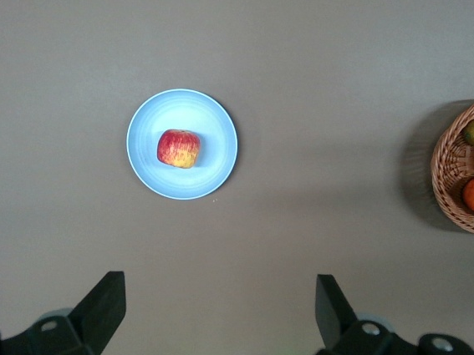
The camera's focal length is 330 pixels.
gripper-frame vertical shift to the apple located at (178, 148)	Up 0.066 m
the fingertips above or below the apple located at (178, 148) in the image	Below
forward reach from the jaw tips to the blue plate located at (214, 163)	0.440 m
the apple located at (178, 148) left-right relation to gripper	Left
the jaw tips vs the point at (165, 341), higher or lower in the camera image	Higher
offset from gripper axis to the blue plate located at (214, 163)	Left 0.041 m; up 0.037 m
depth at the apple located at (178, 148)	0.529 m
